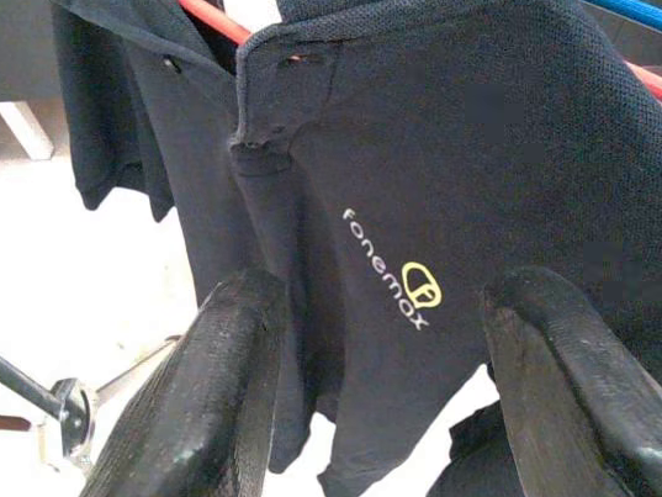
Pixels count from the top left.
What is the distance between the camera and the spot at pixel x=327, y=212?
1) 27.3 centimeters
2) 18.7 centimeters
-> 1
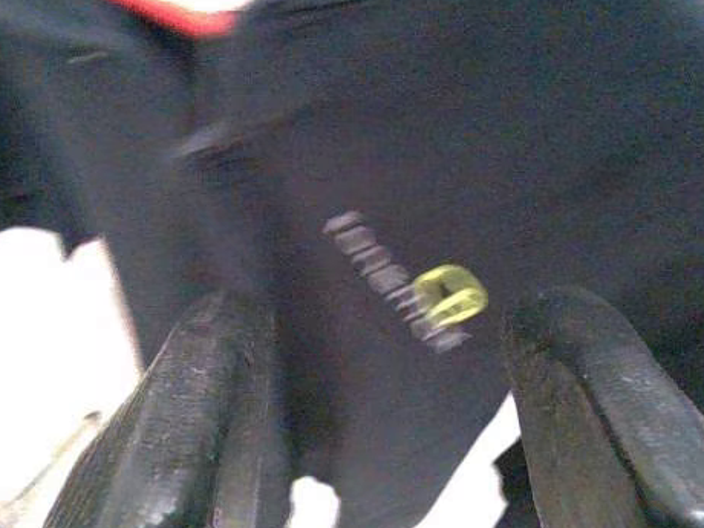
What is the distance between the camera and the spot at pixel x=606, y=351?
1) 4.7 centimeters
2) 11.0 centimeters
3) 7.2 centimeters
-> 3
